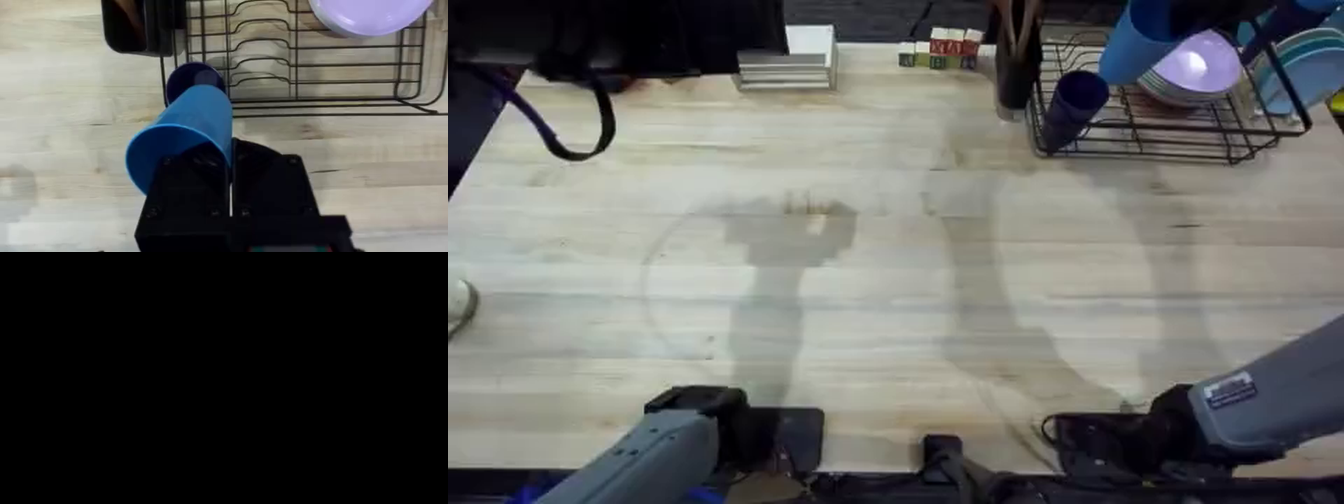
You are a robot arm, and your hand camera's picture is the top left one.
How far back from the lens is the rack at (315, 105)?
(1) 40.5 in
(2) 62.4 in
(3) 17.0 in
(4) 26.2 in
(3) 17.0 in
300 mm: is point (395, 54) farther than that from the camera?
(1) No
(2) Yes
(2) Yes
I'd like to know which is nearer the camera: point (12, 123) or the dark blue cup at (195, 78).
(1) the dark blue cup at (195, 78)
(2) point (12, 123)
(1) the dark blue cup at (195, 78)
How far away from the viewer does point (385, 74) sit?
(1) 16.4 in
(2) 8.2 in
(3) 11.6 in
(1) 16.4 in
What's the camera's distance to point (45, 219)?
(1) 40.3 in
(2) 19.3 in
(2) 19.3 in
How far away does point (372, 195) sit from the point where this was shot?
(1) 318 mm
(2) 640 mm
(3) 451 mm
(3) 451 mm
